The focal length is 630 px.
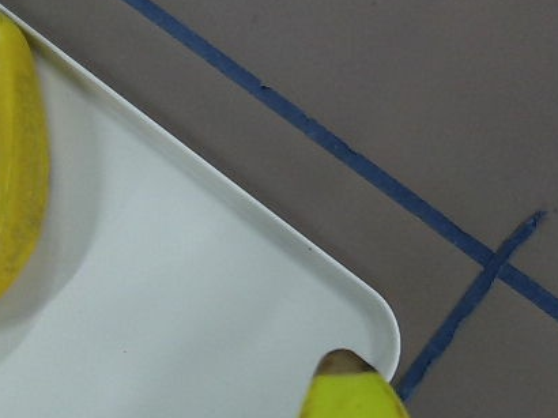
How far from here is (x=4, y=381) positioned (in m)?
0.351

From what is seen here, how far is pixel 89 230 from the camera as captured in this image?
36.5cm

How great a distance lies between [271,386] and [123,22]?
231 millimetres

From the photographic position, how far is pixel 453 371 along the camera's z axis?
1.065 ft

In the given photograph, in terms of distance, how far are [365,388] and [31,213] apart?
10.40 inches

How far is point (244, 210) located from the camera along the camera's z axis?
1.163 feet

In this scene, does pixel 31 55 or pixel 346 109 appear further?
pixel 31 55

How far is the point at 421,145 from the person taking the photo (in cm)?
35.4

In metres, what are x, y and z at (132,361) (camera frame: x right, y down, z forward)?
(-0.080, 0.083, 0.345)

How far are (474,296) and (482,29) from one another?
15.3 centimetres

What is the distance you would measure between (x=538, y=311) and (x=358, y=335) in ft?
0.316

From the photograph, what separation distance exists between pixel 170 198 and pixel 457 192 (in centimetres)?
16.0

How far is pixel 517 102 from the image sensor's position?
0.353 metres

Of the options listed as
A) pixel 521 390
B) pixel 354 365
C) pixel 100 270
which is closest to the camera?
pixel 354 365

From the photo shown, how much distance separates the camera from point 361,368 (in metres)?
0.153

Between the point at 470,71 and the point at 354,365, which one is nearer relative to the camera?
the point at 354,365

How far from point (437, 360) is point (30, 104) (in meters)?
0.263

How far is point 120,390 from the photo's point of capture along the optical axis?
0.342 meters

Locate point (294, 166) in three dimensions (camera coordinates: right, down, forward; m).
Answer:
(0.009, -0.024, 0.360)

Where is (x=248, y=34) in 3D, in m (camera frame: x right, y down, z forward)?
(-0.018, -0.101, 0.381)

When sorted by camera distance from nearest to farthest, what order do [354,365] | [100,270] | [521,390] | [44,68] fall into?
1. [354,365]
2. [521,390]
3. [100,270]
4. [44,68]

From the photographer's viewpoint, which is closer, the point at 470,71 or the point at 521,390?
the point at 521,390

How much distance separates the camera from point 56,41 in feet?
1.297
